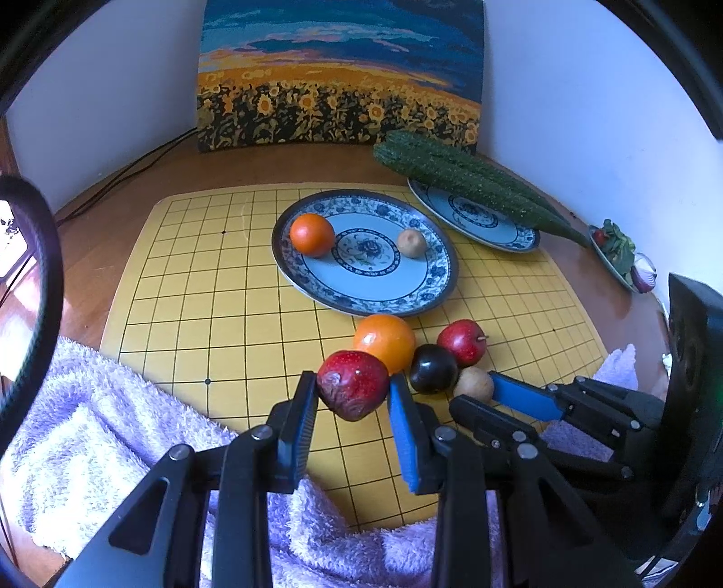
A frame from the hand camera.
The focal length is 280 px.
Can you estimate how far point (268, 333) is from point (214, 386) in mm? Roughly is fine.
=> 48 mm
Can you estimate how far point (463, 131) is from point (241, 153) in mm? Roughly is fine.
=> 389 mm
Can you estimate how far point (192, 352) is from point (126, 295) in mm? Roughly is fine.
=> 87 mm
Tell me the distance between the camera and point (214, 386). (in mm) Roughly is fine.
=> 142 mm
Tell me the depth offset from point (268, 333) to point (463, 131). (in mm) Roughly is fine.
=> 239 mm
Where along the depth axis is point (126, 295), counting from the camera in mm? Roughly is fine.
=> 165 mm
Let me know the depth of point (192, 352). (in mm) Roughly is fine.
=> 151 mm
